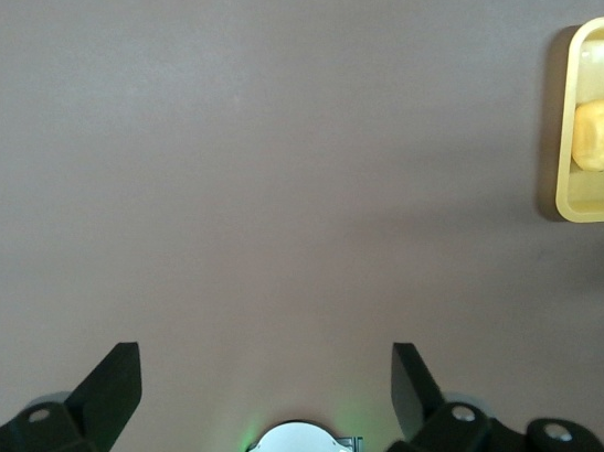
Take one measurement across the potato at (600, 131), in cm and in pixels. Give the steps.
Physical span ~ 9.2 cm
Edge pixels: (600, 99), (600, 170)
Span in pixels = 170 - 99 = 71 px
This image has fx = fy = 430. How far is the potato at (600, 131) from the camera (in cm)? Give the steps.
Distance = focal length * physical span / span in pixels = 430 * 9.2 / 71 = 55.7 cm
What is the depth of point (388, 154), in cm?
59.9
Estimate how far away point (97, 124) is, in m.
0.611
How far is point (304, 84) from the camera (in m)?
0.583
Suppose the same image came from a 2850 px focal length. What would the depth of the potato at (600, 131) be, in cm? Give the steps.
Distance = focal length * physical span / span in pixels = 2850 * 9.2 / 71 = 369.3 cm
